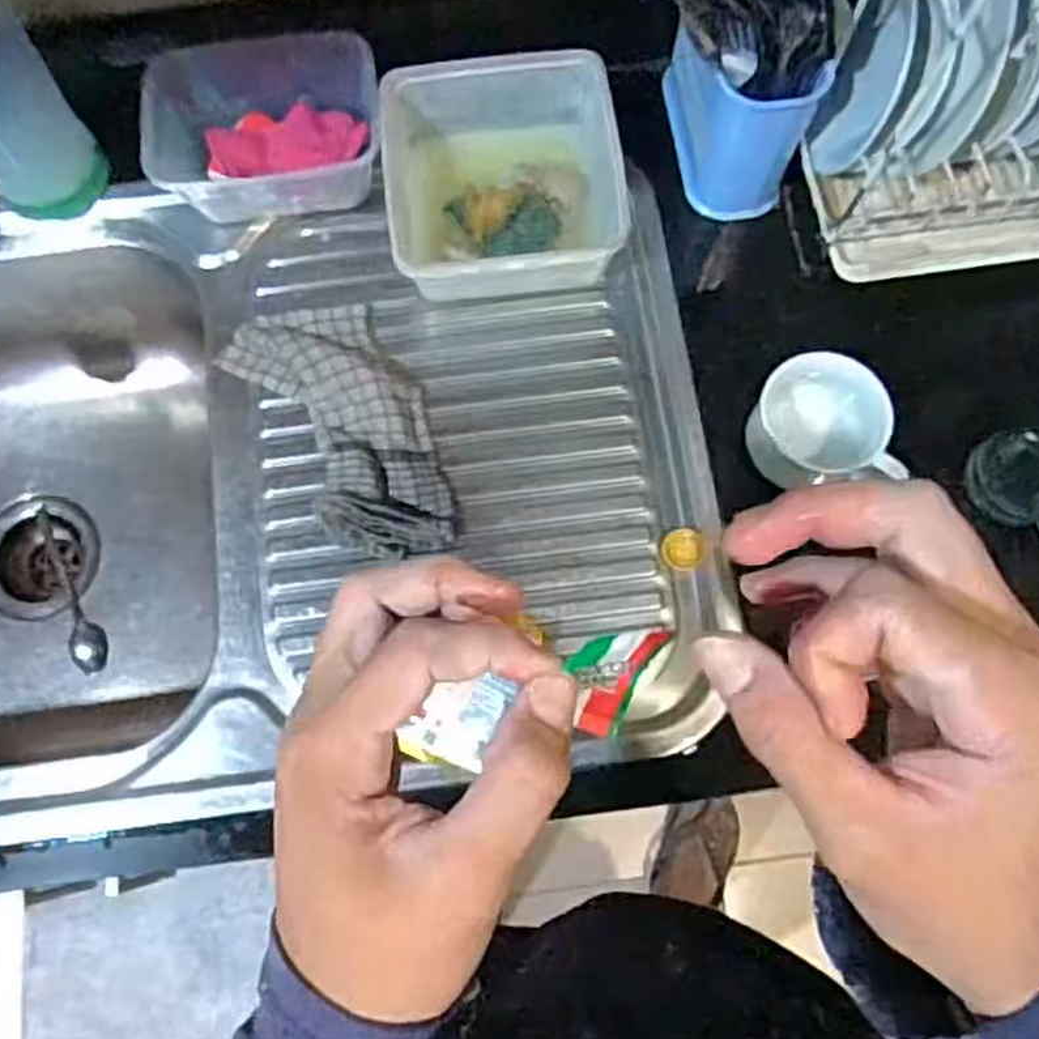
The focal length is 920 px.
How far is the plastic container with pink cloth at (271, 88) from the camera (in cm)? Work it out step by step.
Opposite edges: (140, 118), (376, 118)
Actual size: about 18.6 cm
Size in the image = 376 - 140 = 236 px
Depth = focal length * actual size / size in the image = 920 * 18.6 / 236 = 72.5 cm
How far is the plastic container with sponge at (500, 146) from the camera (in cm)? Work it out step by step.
Opposite edges: (381, 175), (626, 175)
Actual size: about 18.7 cm
Size in the image = 626 - 381 = 245 px
Depth = focal length * actual size / size in the image = 920 * 18.7 / 245 = 70.2 cm
